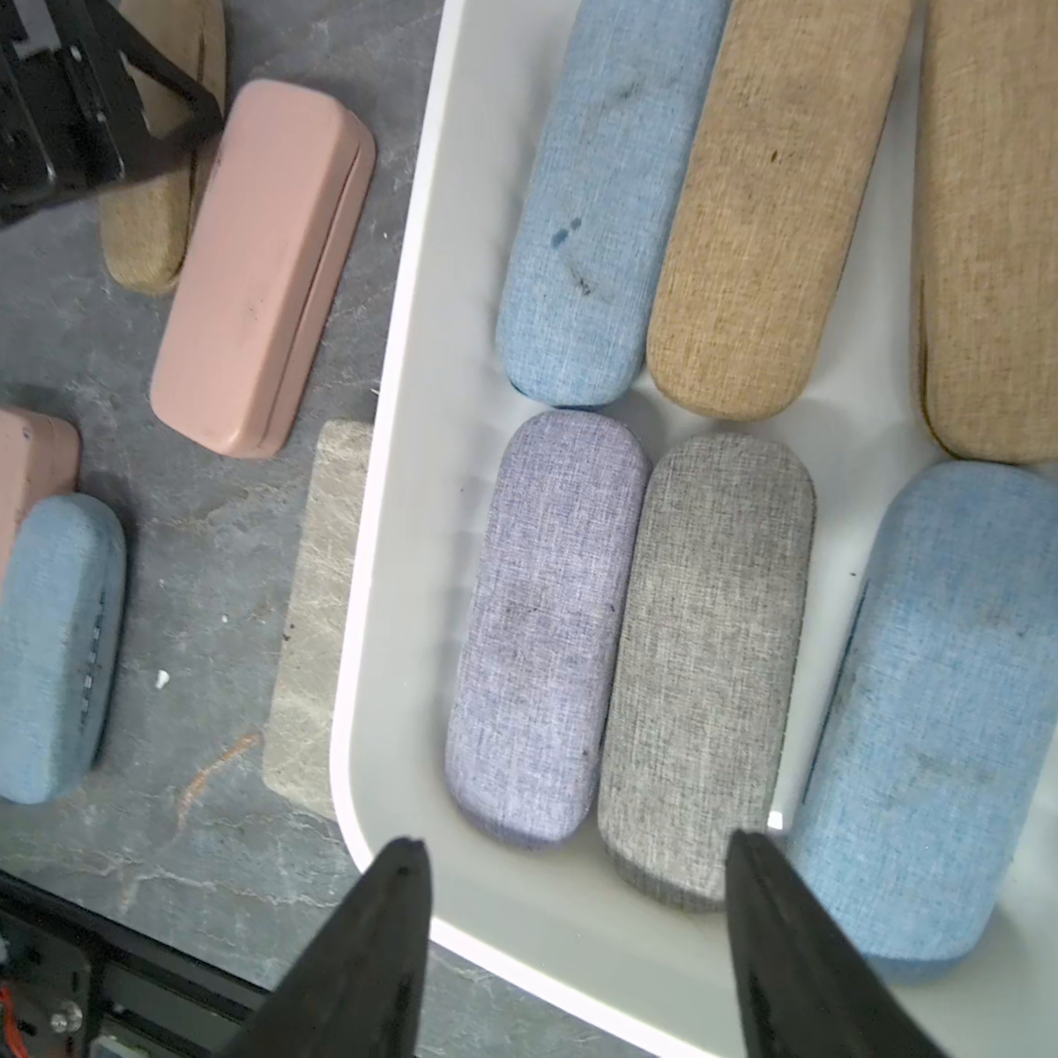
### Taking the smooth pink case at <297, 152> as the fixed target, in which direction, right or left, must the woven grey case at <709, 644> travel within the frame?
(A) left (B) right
A

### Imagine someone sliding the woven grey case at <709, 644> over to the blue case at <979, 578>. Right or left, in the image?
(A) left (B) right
B

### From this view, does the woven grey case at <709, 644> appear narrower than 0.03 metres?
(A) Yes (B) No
B

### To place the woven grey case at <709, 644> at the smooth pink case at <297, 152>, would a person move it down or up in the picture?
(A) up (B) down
A

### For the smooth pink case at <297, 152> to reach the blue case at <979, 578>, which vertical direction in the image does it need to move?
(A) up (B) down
B

